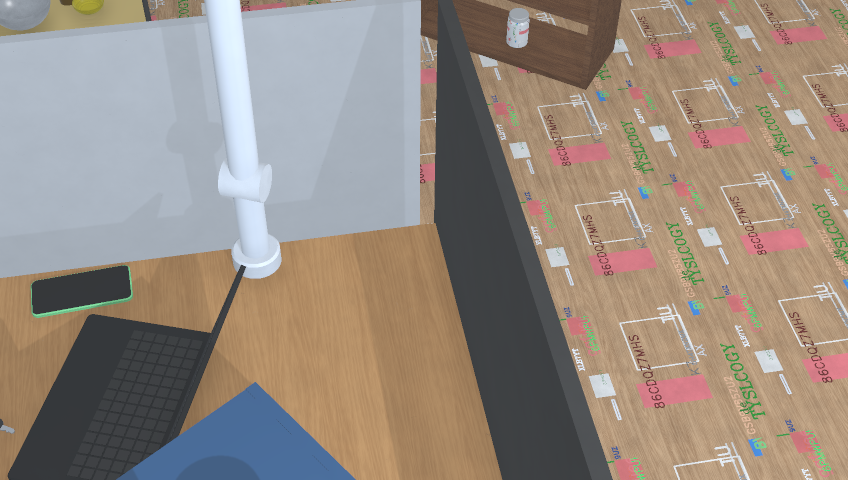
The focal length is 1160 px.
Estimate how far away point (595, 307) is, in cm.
271.3
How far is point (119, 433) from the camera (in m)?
1.667
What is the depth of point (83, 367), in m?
1.748
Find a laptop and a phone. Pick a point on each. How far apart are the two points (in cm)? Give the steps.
Laptop: at (117, 398), depth ≈ 170.9 cm
Phone: at (81, 291), depth ≈ 185.5 cm
Difference across the image ≈ 17.9 cm
Depth difference = 185.5 - 170.9 = 14.6 cm
Total distance = √(difference across the image² + depth difference²) = √(17.9² + 14.6²) = 23.1 cm
